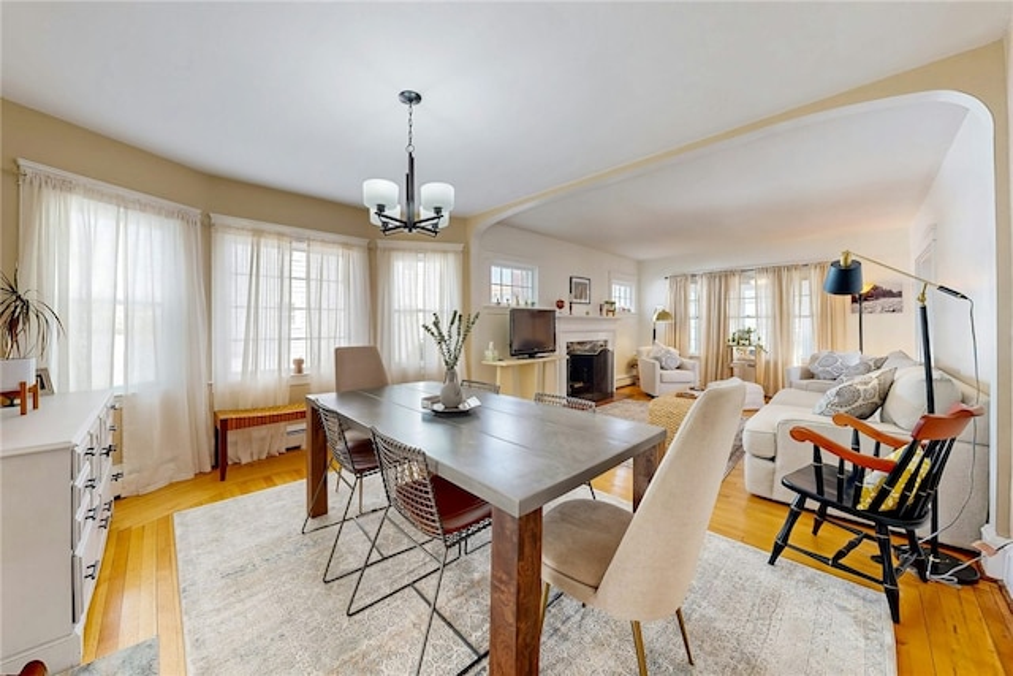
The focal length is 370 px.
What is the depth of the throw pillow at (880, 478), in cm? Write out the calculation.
Opposite edges: (860, 508), (922, 448)
True size ~ 37.4 cm
Size in the image = sqrt((922 - 860)**2 + (508 - 448)**2) = 86 px
Distance = focal length * true size / size in the image = 370 * 37.4 / 86 = 160.9 cm
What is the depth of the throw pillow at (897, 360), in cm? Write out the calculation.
Opposite edges: (883, 363), (918, 362)
True size ~ 33.5 cm
Size in the image = sqrt((918 - 883)**2 + (363 - 362)**2) = 35 px
Distance = focal length * true size / size in the image = 370 * 33.5 / 35 = 354.1 cm
